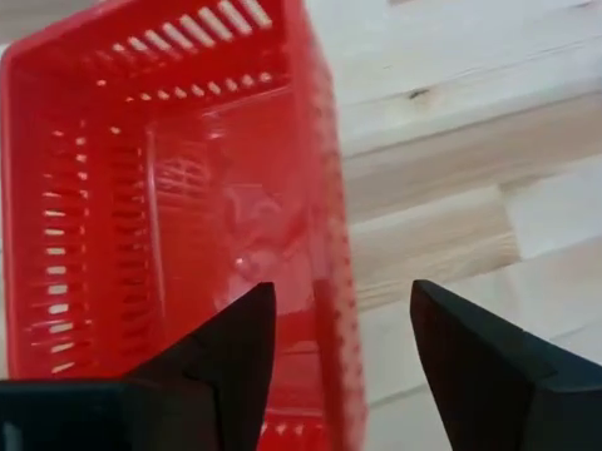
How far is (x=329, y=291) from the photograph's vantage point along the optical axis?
0.357ft

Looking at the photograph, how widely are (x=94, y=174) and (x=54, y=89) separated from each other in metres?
0.034

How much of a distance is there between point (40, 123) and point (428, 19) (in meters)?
0.199

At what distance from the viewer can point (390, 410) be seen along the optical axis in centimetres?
20.1

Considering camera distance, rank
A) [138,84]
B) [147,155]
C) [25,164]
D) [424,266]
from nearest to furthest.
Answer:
[25,164]
[138,84]
[147,155]
[424,266]

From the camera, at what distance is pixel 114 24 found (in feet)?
0.440

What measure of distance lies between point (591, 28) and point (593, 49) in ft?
0.043

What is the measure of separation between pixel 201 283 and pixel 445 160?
142mm

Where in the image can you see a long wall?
(332, 251)

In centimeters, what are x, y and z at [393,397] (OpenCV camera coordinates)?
(4.6, 8.6, 20.1)

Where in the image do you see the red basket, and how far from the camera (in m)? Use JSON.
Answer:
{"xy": [163, 199], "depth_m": 0.190}

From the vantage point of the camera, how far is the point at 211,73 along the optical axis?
166 millimetres

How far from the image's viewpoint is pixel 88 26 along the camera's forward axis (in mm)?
133

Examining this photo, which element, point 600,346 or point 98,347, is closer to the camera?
point 98,347

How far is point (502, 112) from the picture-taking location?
0.224 m

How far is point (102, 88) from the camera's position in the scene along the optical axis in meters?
0.164

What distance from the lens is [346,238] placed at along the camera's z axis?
20.6 centimetres

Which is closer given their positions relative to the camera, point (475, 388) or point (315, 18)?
point (475, 388)

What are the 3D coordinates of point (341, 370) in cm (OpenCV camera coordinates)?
(1.1, 3.9, 11.0)
